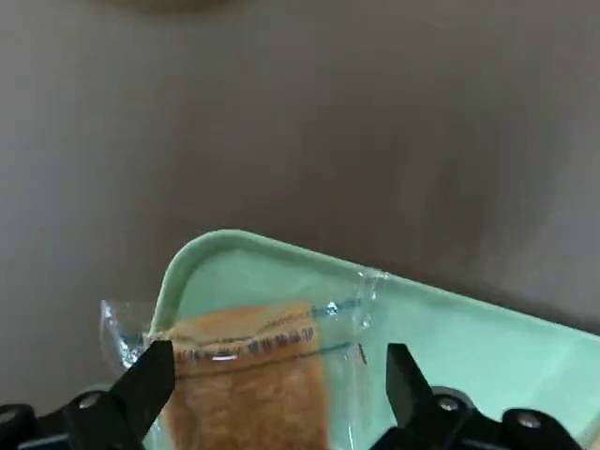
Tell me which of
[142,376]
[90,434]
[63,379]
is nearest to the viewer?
[90,434]

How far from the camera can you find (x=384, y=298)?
7.91 inches

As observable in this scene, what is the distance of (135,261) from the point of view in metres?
0.192

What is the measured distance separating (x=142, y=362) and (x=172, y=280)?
0.068 meters

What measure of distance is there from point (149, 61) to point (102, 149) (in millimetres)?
50

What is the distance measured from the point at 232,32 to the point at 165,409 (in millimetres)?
179

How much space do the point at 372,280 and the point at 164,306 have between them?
110 millimetres

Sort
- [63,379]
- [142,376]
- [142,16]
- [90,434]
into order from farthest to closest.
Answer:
[63,379], [142,16], [142,376], [90,434]

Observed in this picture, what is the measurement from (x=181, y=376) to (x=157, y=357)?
3.6 cm

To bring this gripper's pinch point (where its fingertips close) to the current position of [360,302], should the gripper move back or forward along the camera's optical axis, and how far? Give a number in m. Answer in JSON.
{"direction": "forward", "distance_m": 0.044}

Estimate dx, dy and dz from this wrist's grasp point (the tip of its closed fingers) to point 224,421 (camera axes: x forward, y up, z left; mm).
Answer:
(2, -33, 25)

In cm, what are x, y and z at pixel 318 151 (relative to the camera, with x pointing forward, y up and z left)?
(19.0, 4.1, -0.9)

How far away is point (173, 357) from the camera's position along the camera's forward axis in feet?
0.469

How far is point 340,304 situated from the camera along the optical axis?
200mm

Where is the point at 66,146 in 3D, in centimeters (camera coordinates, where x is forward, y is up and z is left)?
(18.1, 4.2, 11.8)

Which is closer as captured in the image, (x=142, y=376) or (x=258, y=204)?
(x=142, y=376)

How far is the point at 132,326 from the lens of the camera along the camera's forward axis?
19.6 cm

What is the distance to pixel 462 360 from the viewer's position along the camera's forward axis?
0.690 feet

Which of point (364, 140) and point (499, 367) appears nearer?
point (364, 140)

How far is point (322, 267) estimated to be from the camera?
0.640ft

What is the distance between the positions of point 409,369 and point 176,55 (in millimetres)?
174

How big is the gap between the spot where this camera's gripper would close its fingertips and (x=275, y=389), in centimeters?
2.0

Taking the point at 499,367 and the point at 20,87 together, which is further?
the point at 499,367

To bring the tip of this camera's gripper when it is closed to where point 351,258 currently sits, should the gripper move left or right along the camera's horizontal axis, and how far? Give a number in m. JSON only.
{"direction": "right", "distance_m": 0.035}

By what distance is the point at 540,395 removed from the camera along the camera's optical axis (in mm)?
218

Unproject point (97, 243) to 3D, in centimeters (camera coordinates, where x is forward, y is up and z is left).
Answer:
(18.9, -0.7, 10.7)

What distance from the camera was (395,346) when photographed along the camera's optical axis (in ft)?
0.441
